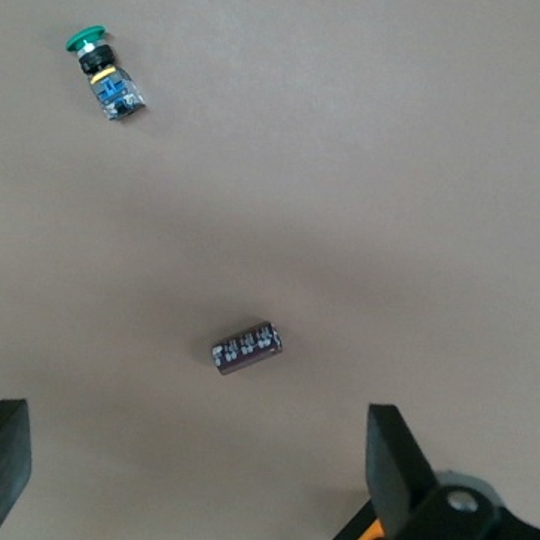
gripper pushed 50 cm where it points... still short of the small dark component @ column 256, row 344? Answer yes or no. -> No
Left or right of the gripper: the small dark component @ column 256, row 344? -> Right
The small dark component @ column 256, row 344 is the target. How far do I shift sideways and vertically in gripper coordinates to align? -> Right 2.8 cm, down 10.8 cm
